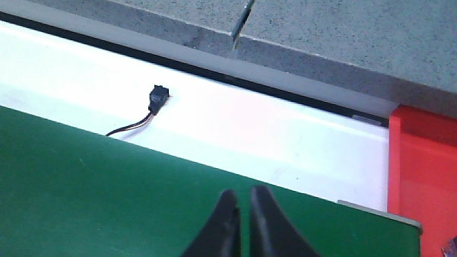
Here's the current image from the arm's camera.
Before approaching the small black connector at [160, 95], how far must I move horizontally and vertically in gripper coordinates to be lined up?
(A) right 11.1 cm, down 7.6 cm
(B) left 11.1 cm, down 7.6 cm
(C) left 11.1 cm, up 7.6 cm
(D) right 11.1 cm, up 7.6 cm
(B)
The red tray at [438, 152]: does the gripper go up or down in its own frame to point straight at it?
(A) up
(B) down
(B)
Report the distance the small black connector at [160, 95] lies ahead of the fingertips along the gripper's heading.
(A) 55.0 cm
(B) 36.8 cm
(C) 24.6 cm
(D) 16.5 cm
(B)
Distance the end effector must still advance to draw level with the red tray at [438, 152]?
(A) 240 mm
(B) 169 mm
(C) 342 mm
(C)
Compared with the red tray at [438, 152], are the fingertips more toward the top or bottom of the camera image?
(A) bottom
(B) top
(A)
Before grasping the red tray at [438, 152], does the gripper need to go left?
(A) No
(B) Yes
(A)
